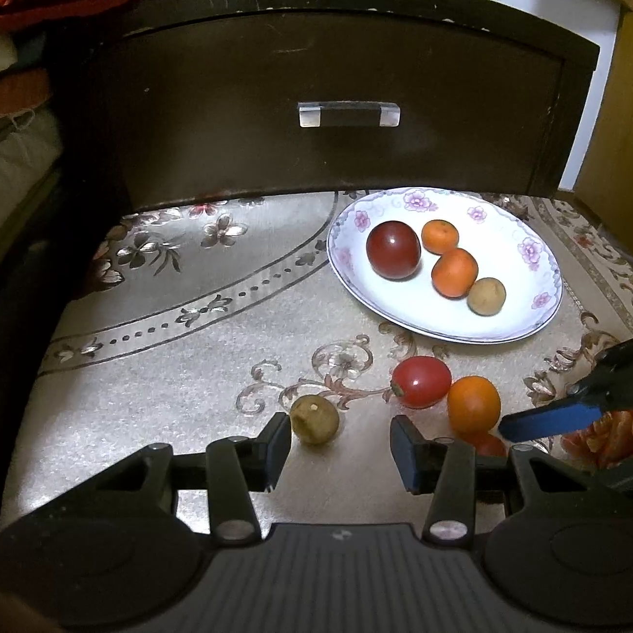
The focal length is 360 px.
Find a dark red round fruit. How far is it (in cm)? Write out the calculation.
Location: (393, 249)
Opposite edges: (393, 220), (393, 279)
Span in pixels = 279 - 220 = 59 px
True span ~ 4.2 cm
Depth = focal length * true span / span in pixels = 360 * 4.2 / 59 = 25.6 cm
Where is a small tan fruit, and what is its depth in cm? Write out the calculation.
Location: (314, 418)
Opposite edges: (310, 395), (319, 444)
Span in pixels = sqrt((319 - 310)**2 + (444 - 395)**2) = 50 px
True span ~ 2.6 cm
Depth = focal length * true span / span in pixels = 360 * 2.6 / 50 = 18.7 cm
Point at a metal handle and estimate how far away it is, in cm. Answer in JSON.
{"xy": [314, 113], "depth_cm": 26.7}
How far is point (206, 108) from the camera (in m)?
0.259
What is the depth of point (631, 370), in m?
0.133
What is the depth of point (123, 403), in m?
0.195
